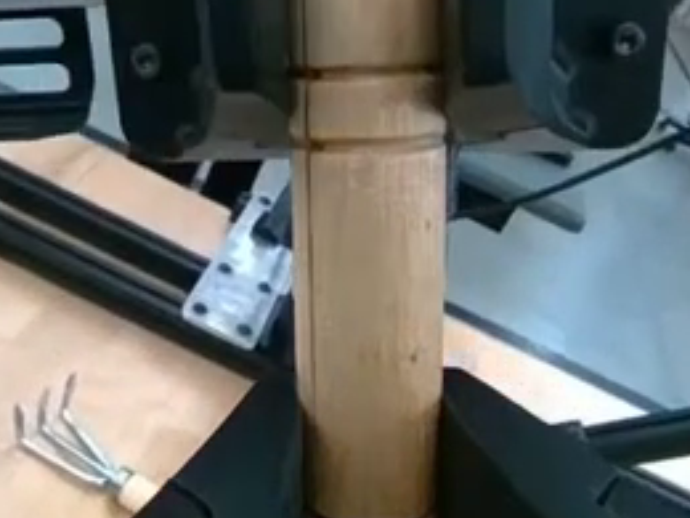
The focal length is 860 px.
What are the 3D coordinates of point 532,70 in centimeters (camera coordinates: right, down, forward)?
(1.8, -1.8, 8.6)

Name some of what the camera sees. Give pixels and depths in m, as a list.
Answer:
- wooden handle [367,245]: 0.090 m

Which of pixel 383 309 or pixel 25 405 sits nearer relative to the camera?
pixel 383 309

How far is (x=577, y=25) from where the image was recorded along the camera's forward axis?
0.130 meters

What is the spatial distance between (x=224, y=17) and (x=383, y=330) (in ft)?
0.119

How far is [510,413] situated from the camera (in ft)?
0.307

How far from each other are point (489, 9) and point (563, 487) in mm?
44

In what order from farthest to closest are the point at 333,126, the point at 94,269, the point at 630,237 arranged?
the point at 630,237
the point at 94,269
the point at 333,126

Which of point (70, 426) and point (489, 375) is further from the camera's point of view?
point (489, 375)

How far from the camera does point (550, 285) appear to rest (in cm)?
279.8

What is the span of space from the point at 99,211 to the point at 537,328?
6.880 feet

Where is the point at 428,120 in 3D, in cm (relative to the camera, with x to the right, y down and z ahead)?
(0.8, -1.4, 8.9)

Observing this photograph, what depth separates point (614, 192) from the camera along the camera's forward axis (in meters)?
3.792

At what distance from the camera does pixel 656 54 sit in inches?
5.18

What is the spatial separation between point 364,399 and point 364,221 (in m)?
0.019

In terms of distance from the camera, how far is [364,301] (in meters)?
0.091

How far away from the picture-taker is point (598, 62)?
0.132 m

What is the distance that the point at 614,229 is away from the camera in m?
3.432
